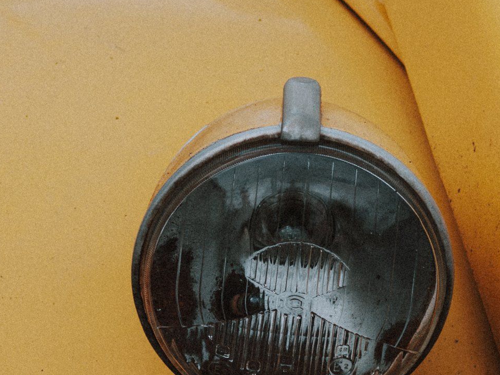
Prompt: Depth reading at the round chrome bezel ring at <324, 146>?
[1] 264 millimeters
[2] 524 millimeters
[3] 1043 millimeters
Response: 3

Prompt: Find the depth of the headlight glass lens at <294, 275>.
[1] 1047 millimeters
[2] 311 millimeters
[3] 571 millimeters
[4] 1919 millimeters
Response: 1

